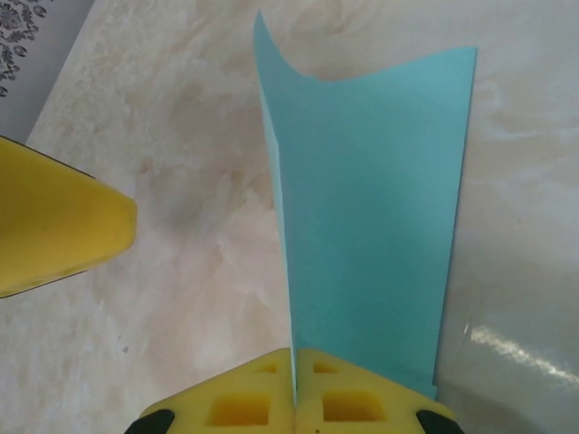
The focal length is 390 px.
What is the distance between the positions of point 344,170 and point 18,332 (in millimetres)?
284

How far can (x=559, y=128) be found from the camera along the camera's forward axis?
0.309 feet

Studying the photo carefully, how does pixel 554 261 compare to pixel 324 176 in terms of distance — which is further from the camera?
pixel 324 176

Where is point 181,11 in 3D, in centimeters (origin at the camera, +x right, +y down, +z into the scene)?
(-7.9, -15.1, 28.4)

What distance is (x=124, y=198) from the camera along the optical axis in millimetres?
119

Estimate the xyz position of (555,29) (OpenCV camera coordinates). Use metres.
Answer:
(0.072, -0.051, 0.103)

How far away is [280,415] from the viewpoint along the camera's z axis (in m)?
0.062

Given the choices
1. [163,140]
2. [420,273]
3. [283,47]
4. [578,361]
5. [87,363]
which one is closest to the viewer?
[578,361]

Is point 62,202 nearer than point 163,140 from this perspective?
Yes

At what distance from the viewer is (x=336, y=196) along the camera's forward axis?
0.422ft

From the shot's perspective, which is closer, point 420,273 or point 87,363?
point 420,273

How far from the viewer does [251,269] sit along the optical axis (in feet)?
0.486

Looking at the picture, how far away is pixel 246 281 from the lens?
147 millimetres

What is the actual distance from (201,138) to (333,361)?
153 millimetres

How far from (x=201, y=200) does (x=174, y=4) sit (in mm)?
197

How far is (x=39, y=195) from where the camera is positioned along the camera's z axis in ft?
0.358

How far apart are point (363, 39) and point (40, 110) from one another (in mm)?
495

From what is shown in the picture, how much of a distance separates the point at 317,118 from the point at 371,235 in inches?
2.09

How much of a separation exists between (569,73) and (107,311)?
22.3cm

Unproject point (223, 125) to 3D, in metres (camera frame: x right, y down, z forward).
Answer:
(-0.033, -0.046, 0.194)

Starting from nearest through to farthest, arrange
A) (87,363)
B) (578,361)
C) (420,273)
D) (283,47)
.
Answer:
(578,361)
(420,273)
(283,47)
(87,363)

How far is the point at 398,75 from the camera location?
0.428 feet

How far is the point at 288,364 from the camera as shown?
3.15 inches
